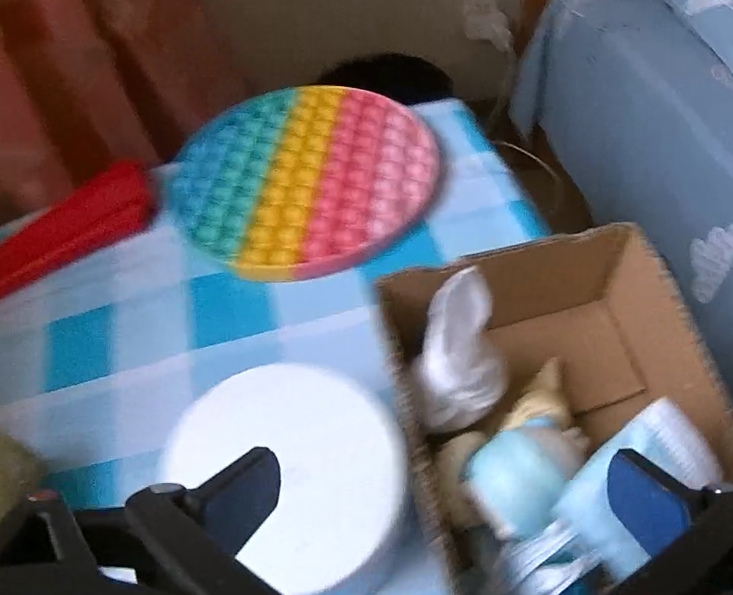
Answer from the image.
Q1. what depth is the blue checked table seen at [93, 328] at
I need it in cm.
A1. 36.3 cm

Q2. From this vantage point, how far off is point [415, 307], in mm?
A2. 286 mm

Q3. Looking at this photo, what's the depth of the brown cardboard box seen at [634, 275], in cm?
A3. 27.8 cm

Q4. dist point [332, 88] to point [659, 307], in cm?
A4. 33.6 cm

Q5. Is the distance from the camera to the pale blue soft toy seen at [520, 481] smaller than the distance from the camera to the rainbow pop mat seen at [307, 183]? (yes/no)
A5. yes

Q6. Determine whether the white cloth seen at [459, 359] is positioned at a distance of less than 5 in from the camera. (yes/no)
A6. no

